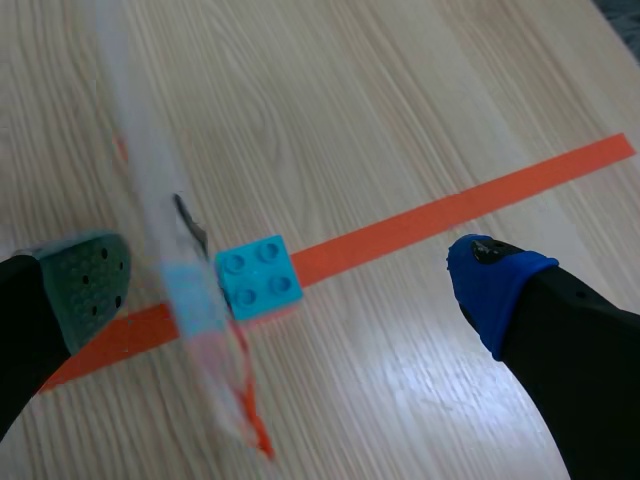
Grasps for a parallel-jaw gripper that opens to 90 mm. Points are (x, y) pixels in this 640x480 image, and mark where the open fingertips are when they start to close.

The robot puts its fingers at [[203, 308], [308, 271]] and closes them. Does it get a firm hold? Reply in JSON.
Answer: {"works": true}

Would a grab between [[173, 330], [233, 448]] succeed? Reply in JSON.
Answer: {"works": false, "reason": "misses"}

